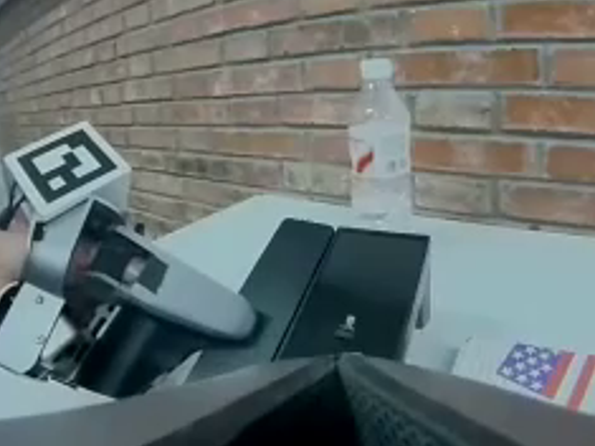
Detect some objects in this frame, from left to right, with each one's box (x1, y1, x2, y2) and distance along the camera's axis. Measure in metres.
- black box: [190, 218, 430, 378]; 0.249 m
- clear plastic bottle: [349, 58, 413, 220]; 0.397 m

